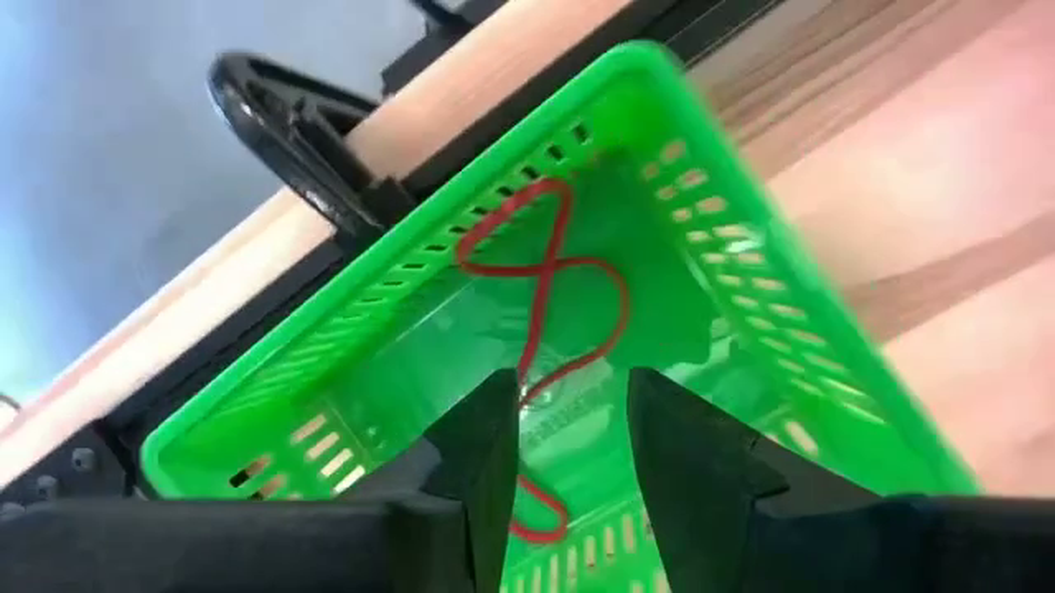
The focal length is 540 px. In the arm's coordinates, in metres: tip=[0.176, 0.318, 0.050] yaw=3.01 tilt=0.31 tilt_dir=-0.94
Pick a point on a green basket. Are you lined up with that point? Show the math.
Green basket: at (335, 392)
Spot straight below the gripper: (603, 342)
Error right in the picture: about -0.087 m
Error up in the picture: about -0.020 m
Picture right, in the arm's axes = (cos(yaw), sin(yaw)) = (cos(3.01), sin(3.01)) = (-0.991, 0.131)
Picture up, in the arm's axes = (-sin(yaw), cos(yaw)) = (-0.131, -0.991)
Move = error right * picture right + error up * picture up = -0.087 * (-0.991, 0.131) + (-0.020) * (-0.131, -0.991) = (0.089, 0.008) m
Goal = tip + move = (0.176, 0.318) + (0.089, 0.008) = (0.265, 0.326) m
Distance to move = sqrt(0.089^2 + 0.008^2) = 0.089 m
Lined up (within 0.02 m)? 0.089 >= 0.02, so no
